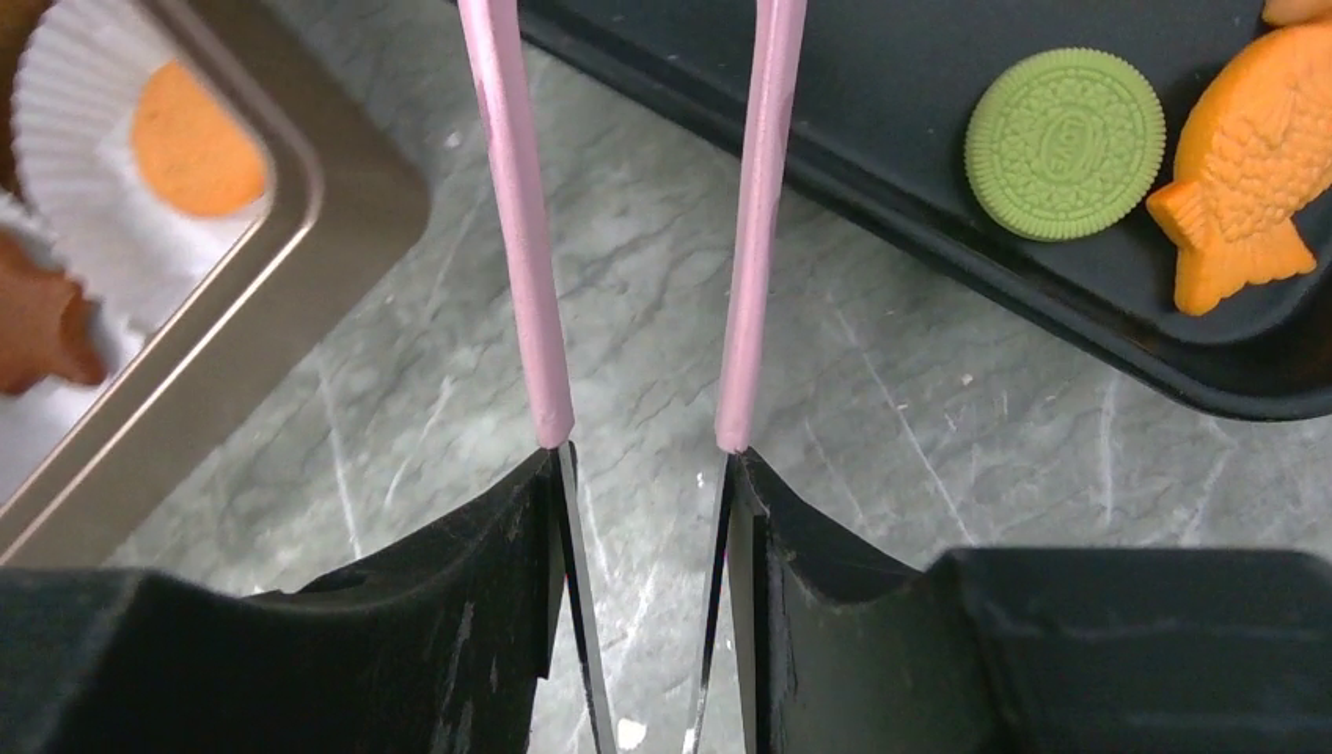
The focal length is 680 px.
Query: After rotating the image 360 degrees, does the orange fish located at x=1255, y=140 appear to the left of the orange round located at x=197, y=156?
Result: no
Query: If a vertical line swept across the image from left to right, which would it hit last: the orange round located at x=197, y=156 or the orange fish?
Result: the orange fish
